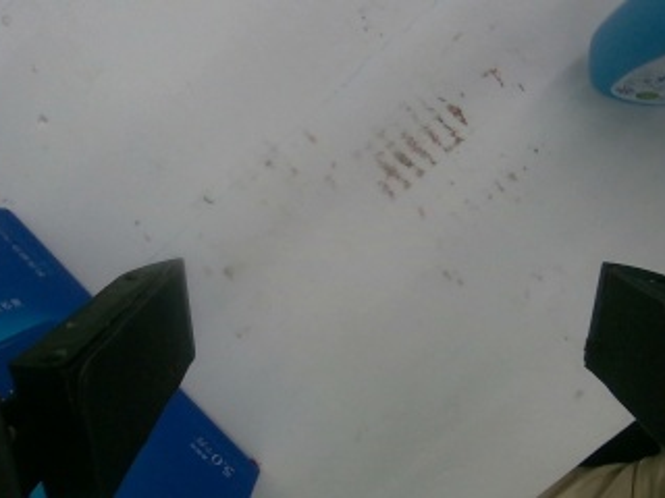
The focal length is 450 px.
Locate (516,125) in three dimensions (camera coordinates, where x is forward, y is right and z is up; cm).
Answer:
(28.7, 11.9, 8.0)

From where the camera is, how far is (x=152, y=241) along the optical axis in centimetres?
30.1

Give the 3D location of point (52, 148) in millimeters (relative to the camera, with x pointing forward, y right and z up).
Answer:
(298, -183, 66)

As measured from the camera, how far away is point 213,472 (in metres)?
0.270

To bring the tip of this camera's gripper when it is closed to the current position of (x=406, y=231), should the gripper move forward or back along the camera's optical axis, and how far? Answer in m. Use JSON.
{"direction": "forward", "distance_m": 0.182}

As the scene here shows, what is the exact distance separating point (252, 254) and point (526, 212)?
0.182 m

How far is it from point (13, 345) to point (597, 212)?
34.3cm

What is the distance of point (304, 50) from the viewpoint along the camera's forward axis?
0.287 m

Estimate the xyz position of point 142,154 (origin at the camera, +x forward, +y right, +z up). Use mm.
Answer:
(296, -124, 62)

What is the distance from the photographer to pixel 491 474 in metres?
0.309

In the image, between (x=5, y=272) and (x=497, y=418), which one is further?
(x=497, y=418)

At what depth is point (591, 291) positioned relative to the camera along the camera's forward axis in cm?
29.5

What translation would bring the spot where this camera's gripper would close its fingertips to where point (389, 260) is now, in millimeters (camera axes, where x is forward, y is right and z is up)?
(184, 25, 0)

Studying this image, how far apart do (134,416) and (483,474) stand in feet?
0.984

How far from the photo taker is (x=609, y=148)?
287 millimetres

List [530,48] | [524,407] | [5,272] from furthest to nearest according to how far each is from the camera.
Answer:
[524,407] > [530,48] > [5,272]

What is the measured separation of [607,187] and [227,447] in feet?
0.994

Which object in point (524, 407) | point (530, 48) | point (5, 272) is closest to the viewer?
point (5, 272)

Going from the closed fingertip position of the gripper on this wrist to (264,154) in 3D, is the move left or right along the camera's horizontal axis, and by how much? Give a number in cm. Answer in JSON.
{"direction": "left", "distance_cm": 5.6}

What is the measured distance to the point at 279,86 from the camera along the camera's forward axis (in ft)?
0.951

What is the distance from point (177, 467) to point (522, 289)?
0.236 meters

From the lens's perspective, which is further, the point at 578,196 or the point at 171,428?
the point at 578,196

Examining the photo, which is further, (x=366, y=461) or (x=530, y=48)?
(x=366, y=461)

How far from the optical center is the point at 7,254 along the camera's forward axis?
0.878 feet

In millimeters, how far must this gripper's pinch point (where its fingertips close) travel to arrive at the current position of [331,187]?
188

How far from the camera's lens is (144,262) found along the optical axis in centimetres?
30.3

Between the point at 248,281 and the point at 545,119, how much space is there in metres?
0.220
